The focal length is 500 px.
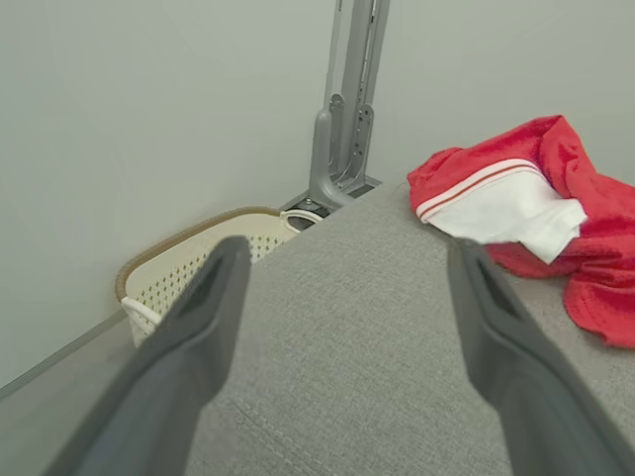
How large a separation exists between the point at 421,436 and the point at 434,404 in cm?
1.9

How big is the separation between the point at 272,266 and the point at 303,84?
1.926 ft

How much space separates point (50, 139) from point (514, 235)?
462 mm

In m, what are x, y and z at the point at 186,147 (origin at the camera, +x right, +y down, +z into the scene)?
(-0.181, -0.128, 0.689)

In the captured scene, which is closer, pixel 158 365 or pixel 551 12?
pixel 158 365

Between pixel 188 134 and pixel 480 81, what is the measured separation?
1.775 ft

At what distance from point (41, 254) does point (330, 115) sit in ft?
1.926

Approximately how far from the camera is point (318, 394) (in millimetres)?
272

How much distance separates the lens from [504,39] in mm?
838

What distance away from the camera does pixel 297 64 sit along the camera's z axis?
83.2 centimetres

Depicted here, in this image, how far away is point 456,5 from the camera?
864mm

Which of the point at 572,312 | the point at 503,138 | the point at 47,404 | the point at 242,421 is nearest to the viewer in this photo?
the point at 242,421

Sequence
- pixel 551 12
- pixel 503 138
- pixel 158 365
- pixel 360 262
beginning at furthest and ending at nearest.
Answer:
pixel 551 12, pixel 503 138, pixel 360 262, pixel 158 365

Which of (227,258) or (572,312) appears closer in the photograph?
(227,258)

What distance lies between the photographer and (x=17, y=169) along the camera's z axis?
0.497m

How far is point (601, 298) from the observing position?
30.9cm

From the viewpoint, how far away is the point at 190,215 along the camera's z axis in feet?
2.469

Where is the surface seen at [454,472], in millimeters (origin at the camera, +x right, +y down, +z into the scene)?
(67, 113, 238)

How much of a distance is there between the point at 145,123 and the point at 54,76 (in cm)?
13.2

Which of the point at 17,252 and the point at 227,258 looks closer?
the point at 227,258

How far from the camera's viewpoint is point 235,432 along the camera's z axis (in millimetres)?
263

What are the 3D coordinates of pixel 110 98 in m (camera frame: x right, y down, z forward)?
(-0.232, -0.158, 0.556)

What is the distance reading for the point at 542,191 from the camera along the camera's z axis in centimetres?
35.9
